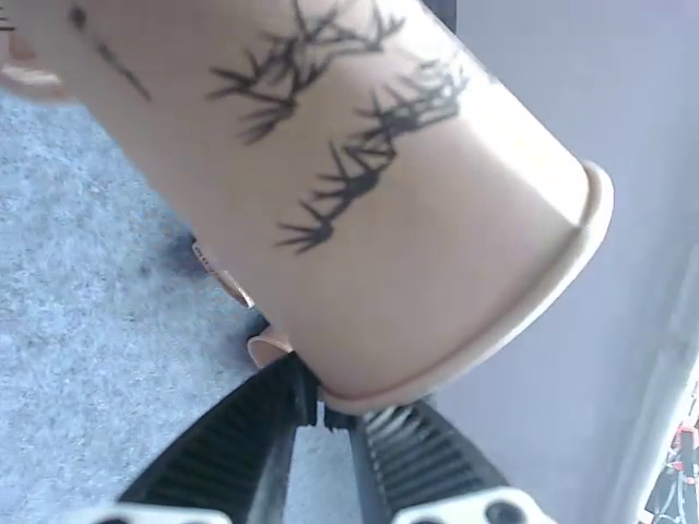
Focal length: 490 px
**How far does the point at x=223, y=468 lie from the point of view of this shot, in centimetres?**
Around 8.6cm.

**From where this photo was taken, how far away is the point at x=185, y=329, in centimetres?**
Looks like 39.2cm.

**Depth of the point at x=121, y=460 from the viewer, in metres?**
Roughly 0.377m from the viewpoint.

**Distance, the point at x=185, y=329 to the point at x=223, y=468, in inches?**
About 12.8in, straight-line.

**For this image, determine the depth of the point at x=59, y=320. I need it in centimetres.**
Roughly 30.2cm.

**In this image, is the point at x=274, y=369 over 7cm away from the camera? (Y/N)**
Y.

